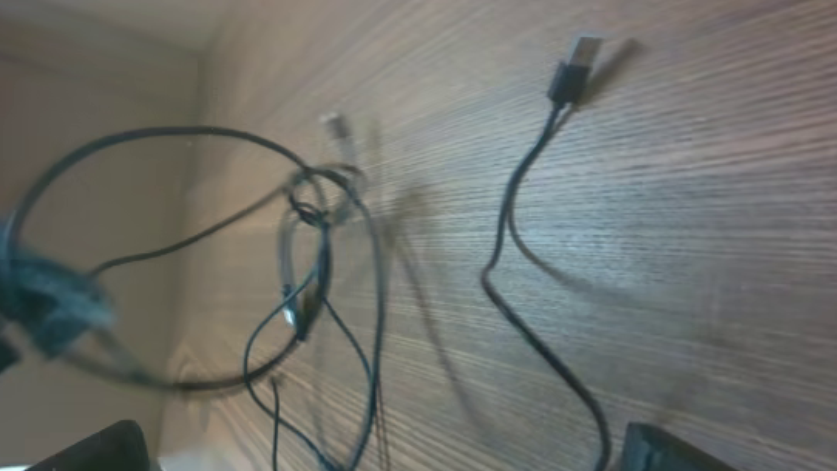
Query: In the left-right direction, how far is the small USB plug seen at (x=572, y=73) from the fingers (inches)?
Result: right by 3.1 in
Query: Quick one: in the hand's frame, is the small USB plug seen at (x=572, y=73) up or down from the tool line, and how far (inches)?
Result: up by 2.2 in
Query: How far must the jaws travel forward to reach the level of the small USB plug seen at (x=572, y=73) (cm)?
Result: ~16.2 cm
